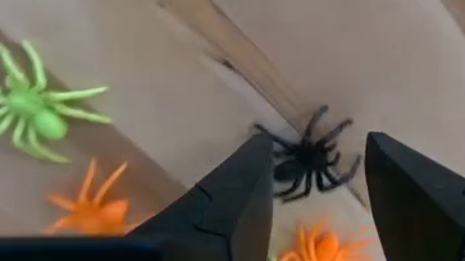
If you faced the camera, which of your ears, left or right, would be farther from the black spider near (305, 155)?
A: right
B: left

A

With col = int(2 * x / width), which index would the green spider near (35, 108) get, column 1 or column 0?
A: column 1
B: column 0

B

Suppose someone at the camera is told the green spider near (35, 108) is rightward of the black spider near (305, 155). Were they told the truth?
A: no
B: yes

A

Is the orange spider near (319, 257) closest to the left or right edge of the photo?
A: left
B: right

B

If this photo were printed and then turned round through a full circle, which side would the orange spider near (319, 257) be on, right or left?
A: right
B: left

A

